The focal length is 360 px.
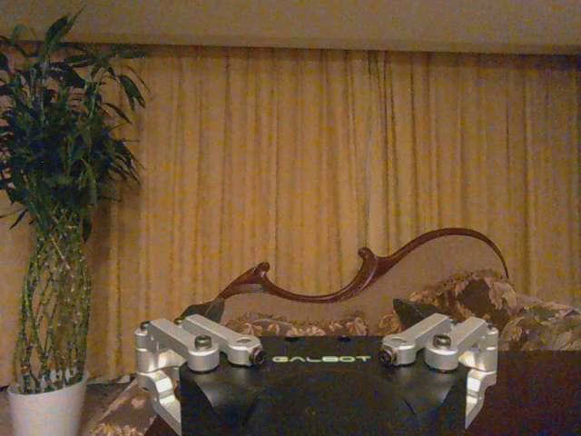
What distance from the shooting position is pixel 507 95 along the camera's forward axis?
8.549 ft

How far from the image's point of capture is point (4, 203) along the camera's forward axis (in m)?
2.319

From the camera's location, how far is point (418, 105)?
256.3 cm

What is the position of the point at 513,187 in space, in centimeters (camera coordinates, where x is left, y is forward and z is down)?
(-160.6, 257.6, -25.1)

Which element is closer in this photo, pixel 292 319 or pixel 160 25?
pixel 292 319

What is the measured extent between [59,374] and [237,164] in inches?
61.78

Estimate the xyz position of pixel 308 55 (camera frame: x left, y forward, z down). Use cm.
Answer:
(-11.4, 252.4, -117.8)

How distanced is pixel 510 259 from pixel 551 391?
7.496 ft

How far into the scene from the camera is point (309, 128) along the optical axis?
250.0 centimetres

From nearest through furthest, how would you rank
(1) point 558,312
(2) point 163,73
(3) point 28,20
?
(1) point 558,312, (3) point 28,20, (2) point 163,73

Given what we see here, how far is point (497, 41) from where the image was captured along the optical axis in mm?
2348

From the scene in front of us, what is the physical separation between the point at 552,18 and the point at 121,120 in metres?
2.734

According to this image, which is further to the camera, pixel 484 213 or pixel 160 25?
pixel 484 213

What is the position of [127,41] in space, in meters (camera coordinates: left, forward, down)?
(1.092, 2.354, -1.200)

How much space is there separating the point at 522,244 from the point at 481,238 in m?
0.841

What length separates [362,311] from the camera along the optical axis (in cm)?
186.6

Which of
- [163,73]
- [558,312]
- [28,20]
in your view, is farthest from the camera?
[163,73]

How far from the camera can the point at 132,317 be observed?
240.4 centimetres

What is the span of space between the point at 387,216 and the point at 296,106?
0.997 metres

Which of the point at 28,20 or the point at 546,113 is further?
the point at 546,113

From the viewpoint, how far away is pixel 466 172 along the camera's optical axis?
8.415 feet

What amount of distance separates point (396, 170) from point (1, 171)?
2318 mm

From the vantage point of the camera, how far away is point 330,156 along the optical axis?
2496 mm
